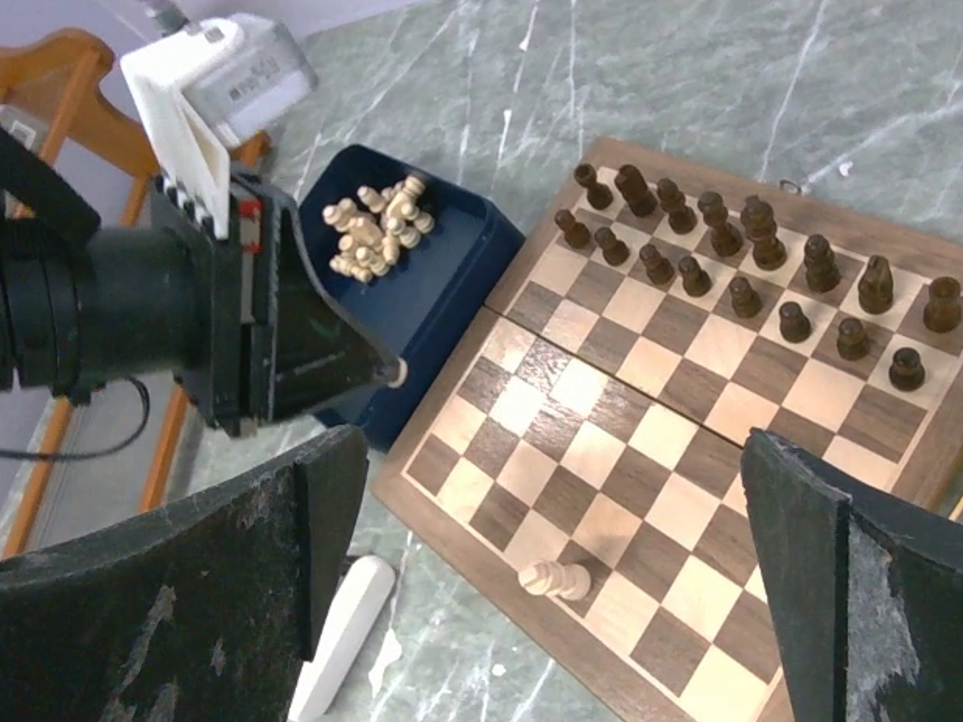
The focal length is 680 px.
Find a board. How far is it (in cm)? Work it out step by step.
Location: (591, 338)
Opposite edges: (552, 655), (833, 205)
Span in pixels = √((833 − 552)² + (655 − 205)²) = 531 px
Actual span ≈ 28.7 cm
Distance = focal length × actual span / span in pixels = 680 × 28.7 / 531 = 36.8 cm
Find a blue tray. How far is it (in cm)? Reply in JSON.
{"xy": [453, 287], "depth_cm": 43.2}
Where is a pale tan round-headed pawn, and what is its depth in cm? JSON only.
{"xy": [549, 579], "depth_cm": 31.8}
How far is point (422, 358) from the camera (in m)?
0.43
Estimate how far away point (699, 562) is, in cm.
33.5
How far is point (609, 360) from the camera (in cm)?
39.8
